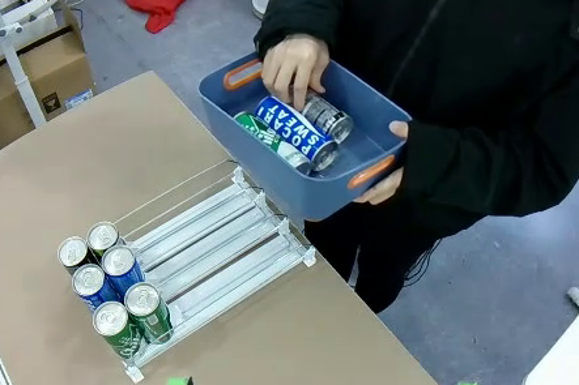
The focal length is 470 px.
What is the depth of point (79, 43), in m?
1.852
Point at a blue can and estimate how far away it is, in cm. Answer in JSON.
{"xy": [281, 116], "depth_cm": 64.1}
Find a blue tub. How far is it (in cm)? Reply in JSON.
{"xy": [231, 90], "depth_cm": 68.7}
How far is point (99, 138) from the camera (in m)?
0.943
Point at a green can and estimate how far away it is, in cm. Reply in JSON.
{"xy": [145, 303], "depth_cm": 63.3}
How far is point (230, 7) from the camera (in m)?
2.613
